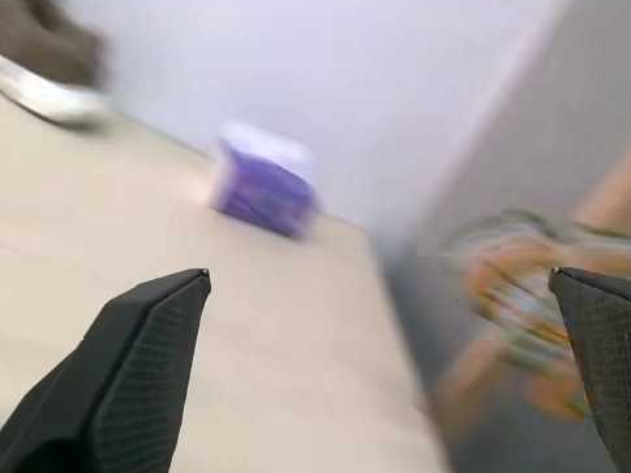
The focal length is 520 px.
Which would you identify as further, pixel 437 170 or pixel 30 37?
pixel 437 170

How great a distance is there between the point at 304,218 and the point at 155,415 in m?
0.566

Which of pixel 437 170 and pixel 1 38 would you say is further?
pixel 437 170

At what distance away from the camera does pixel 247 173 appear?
59.5cm

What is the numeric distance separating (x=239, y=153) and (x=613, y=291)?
55.7 centimetres

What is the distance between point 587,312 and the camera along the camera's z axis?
0.302ft

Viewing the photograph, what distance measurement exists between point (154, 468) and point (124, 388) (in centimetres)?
1.8

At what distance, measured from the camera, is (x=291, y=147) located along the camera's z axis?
0.726 m

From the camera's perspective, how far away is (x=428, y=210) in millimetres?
808

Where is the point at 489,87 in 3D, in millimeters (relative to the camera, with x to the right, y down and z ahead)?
(261, -223, 760)

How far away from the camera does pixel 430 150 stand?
2.563ft

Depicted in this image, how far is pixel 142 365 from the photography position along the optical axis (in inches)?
2.82

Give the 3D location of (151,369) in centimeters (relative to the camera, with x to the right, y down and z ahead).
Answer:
(-2.4, 1.9, 7.5)

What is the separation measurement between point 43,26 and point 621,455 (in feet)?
2.130

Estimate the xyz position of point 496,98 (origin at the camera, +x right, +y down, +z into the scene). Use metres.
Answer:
(0.268, -0.205, 0.752)

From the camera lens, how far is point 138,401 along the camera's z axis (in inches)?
2.76

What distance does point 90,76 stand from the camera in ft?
1.864

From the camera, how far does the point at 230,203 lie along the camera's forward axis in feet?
1.950
